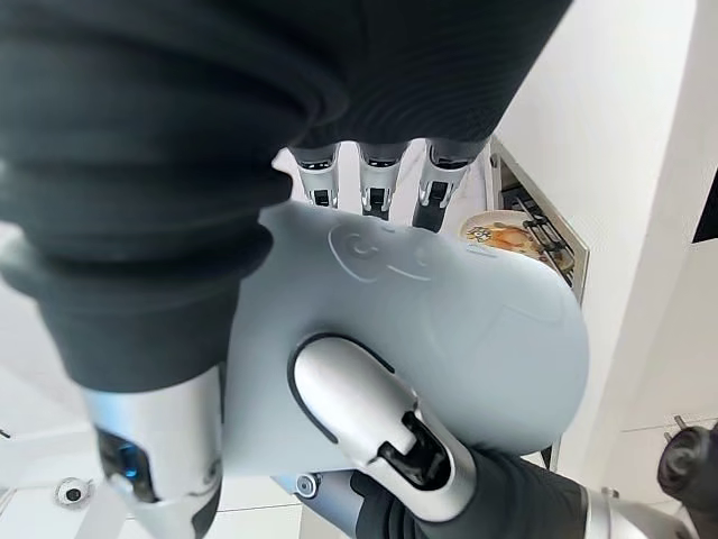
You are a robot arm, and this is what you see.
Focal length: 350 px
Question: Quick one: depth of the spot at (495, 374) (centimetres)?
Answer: About 12.2 centimetres.

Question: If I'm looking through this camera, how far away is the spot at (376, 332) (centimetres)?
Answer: About 11.4 centimetres.

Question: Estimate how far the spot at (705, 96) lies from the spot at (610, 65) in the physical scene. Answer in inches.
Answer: About 2.8 inches.

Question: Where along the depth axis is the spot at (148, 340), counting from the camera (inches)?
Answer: About 2.6 inches.

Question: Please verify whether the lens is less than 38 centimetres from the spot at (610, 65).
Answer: Yep.

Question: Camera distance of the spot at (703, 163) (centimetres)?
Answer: About 24.2 centimetres.

